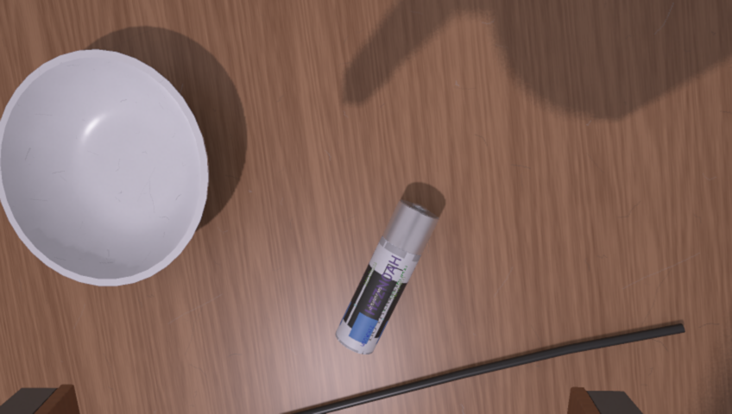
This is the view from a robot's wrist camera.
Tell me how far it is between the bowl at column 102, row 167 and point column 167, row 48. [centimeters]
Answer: 6.3
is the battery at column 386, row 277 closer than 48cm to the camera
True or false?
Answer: True.
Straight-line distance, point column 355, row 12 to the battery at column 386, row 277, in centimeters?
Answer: 11.1
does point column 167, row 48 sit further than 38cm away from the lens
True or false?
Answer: False.
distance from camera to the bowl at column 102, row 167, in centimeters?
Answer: 23.4
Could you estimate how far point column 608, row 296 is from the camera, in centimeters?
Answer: 20.8
